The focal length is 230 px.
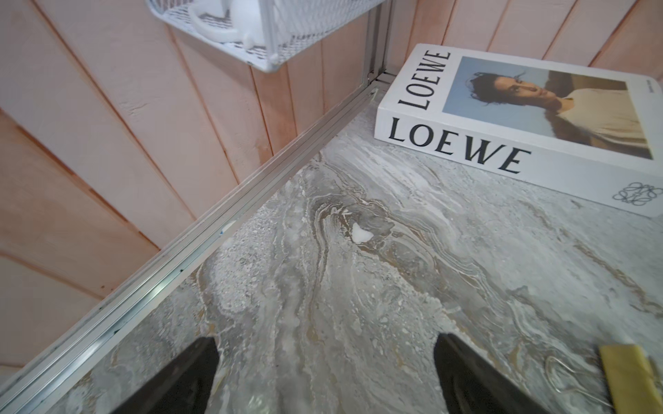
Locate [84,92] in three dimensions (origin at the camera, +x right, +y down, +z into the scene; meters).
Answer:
(-0.173, -0.081, 0.166)

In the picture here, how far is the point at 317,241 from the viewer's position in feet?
0.697

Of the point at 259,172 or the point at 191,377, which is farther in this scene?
the point at 259,172

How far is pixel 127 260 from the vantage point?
0.778 ft

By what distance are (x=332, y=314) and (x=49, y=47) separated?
0.249 m

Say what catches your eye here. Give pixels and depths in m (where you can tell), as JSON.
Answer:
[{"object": "white wire rack", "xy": [273, 31]}, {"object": "LOEWE book", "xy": [520, 143], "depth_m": 0.216}]

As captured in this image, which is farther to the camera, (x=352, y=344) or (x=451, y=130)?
(x=451, y=130)

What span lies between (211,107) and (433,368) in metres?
0.293

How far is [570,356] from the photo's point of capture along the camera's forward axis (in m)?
0.155

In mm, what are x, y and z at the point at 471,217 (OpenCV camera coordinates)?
(138, 5, 219)

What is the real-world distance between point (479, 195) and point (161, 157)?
1.036ft

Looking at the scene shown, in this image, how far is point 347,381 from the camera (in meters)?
0.153

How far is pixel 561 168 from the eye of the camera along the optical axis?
0.214 metres

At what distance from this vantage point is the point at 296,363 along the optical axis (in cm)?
16.0

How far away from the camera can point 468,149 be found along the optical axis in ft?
0.800

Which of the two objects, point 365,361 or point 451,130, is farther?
point 451,130

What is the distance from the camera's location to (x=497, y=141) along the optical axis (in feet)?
0.737

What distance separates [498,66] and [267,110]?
0.297 metres
